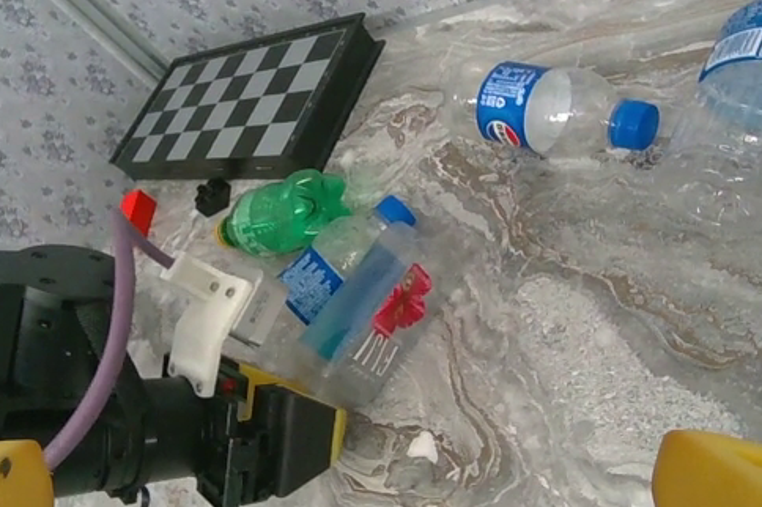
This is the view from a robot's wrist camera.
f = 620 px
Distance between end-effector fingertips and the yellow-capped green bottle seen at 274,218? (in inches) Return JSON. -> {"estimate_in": 16.0}
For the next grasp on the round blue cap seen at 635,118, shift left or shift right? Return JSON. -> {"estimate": "right"}
